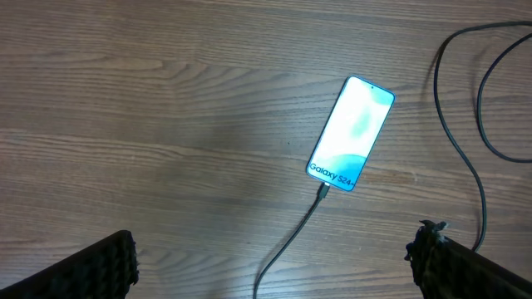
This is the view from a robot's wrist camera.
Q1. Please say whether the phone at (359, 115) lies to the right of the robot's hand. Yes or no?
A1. Yes

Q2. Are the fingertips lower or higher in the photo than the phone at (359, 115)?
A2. Lower

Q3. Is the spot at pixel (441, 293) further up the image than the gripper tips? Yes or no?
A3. No

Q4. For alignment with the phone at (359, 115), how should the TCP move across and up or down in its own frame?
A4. 13.4 cm to the right; 5.4 cm down

